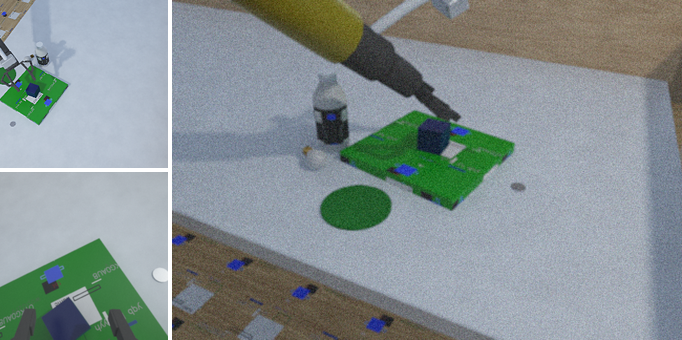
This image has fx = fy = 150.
(1) Tell me: the block located at (x=66, y=322) or the surface at (x=143, y=255), which is nearer the camera? Use a full sentence.
Solution: Of the block located at (x=66, y=322) and the surface at (x=143, y=255), the lower depth value goes to the block located at (x=66, y=322).
(2) Tell me: the surface at (x=29, y=205) or the box located at (x=86, y=288), which is nearer the camera? Use a full sentence.
Solution: Of the surface at (x=29, y=205) and the box located at (x=86, y=288), the lower depth value goes to the box located at (x=86, y=288).
(3) Tell me: the surface at (x=5, y=239) or the coin located at (x=161, y=275), which is nearer the camera? Use a full sentence.
Solution: Of the surface at (x=5, y=239) and the coin located at (x=161, y=275), the lower depth value goes to the coin located at (x=161, y=275).
(4) Tell me: the surface at (x=53, y=226) or the surface at (x=54, y=295), which is nearer the camera? Use a full sentence.
Solution: Of the surface at (x=53, y=226) and the surface at (x=54, y=295), the lower depth value goes to the surface at (x=54, y=295).
(5) Camera distance of the surface at (x=75, y=308)? No need to be exact. Use a full sentence.
Solution: The camera is separated from the surface at (x=75, y=308) by 0.18 metres.
(6) How far from the camera would you say the surface at (x=69, y=304) is? No need to be exact. Use a full sentence.
Solution: The distance between the lens and the surface at (x=69, y=304) is 0.19 metres.
(7) Please give distance of the block located at (x=66, y=322) from the coin located at (x=161, y=275). No need to be exact. Use a full sentence.
Solution: As the crow flies, the block located at (x=66, y=322) to the coin located at (x=161, y=275) is 0.17 metres.
